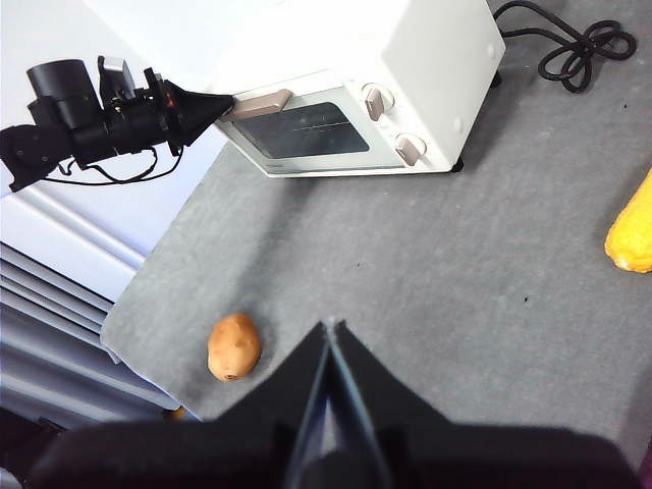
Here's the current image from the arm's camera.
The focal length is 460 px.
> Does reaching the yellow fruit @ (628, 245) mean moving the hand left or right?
To grasp the yellow fruit @ (628, 245), the jaws have to slide right.
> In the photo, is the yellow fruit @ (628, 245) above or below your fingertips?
In the photo, the yellow fruit @ (628, 245) is above the fingertips.
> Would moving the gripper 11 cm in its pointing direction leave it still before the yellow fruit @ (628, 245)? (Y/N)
Y
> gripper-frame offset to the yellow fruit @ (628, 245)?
In the gripper frame, the offset from the fingertips to the yellow fruit @ (628, 245) is 23.3 cm right, 6.1 cm down and 22.4 cm forward.
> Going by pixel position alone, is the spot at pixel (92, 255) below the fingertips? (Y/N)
N.
